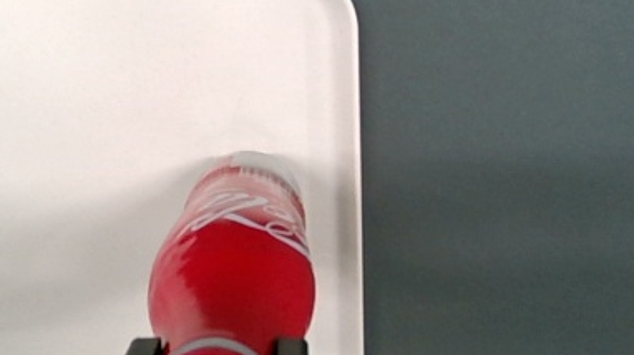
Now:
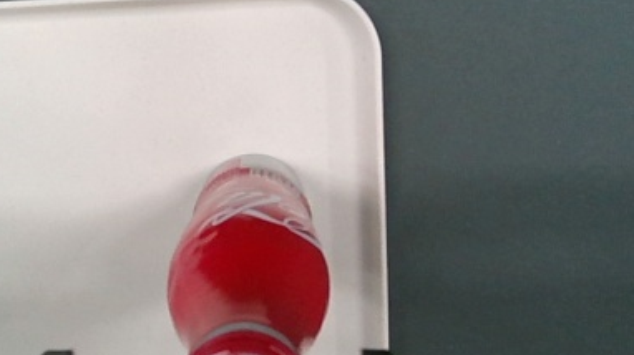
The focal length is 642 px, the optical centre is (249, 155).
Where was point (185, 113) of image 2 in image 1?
[168, 84]
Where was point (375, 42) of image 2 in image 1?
[352, 17]
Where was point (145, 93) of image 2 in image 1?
[130, 64]
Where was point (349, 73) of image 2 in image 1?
[327, 46]
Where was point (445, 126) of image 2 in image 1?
[418, 98]
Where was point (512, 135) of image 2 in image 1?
[480, 106]
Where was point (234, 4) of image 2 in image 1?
out of view
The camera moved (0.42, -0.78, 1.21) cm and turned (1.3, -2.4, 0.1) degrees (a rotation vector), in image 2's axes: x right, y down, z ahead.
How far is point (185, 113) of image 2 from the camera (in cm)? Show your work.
Same point in image 1: (168, 84)
Lens distortion: small
Without the rotation = (168, 84) rotated by (-1.3, 2.4, -0.1) degrees = (195, 99)
Parallax in y = 99 - 113 = -14 px
Pixels from centre = 99 - 155 = -56 px
Depth = (focal length * move down - pixels from centre * move ahead) / parallax = (642 * (-0.78) - (-56) * 1.21) / (-14) = (-500.76 - (-67.76)) / (-14) = -433 / (-14) = 30.9 cm
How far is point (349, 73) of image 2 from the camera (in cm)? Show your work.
Same point in image 1: (327, 46)
Lens distortion: small
Without the rotation = (327, 46) rotated by (-1.3, 2.4, -0.1) degrees = (354, 60)
Parallax in y = 60 - 73 = -13 px
Pixels from centre = 60 - 155 = -95 px
Depth = (focal length * move down - pixels from centre * move ahead) / parallax = (642 * (-0.78) - (-95) * 1.21) / (-13) = (-500.76 - (-114.95)) / (-13) = -385.81 / (-13) = 29.7 cm
